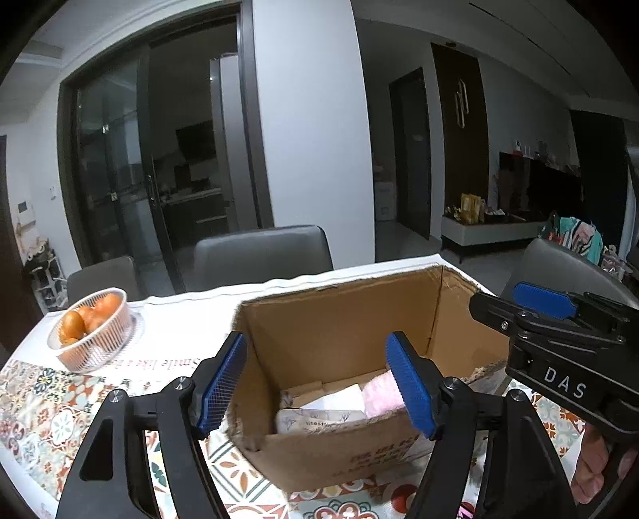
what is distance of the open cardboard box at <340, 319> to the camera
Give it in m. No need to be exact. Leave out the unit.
0.26

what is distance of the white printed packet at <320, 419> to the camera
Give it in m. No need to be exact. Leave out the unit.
0.22

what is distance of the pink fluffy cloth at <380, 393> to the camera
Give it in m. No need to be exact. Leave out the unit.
0.23

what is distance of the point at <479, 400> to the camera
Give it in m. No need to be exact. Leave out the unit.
0.07

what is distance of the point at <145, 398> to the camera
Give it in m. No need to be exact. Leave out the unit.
0.07

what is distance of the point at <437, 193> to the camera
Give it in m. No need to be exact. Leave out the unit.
2.32

